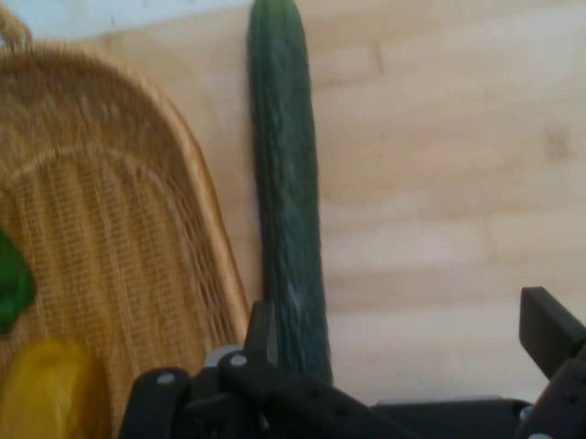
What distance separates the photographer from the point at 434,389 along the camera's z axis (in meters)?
0.327

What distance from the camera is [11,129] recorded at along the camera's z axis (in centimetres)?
38.2

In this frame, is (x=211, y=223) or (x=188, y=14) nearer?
(x=211, y=223)

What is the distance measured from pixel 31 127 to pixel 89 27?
0.307ft

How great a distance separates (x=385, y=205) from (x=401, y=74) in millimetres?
88

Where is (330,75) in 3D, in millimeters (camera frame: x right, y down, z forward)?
(25, -97, 374)

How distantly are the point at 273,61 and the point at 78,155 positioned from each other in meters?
0.149

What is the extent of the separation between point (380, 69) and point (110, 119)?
0.181m

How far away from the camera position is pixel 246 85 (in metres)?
0.383

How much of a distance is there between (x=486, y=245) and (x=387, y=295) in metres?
0.066

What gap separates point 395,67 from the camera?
1.201 feet

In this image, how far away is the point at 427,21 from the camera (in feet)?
1.203

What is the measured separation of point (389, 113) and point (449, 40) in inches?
2.39

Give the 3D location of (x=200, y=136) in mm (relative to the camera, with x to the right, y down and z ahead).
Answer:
(-65, -57, 385)

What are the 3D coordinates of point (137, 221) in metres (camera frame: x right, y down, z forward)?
(-0.104, 0.002, 0.369)

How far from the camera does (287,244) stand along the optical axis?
0.334 meters

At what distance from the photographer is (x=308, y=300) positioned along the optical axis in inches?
12.89

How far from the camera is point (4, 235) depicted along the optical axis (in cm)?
37.2

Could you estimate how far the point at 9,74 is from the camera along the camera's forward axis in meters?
0.354
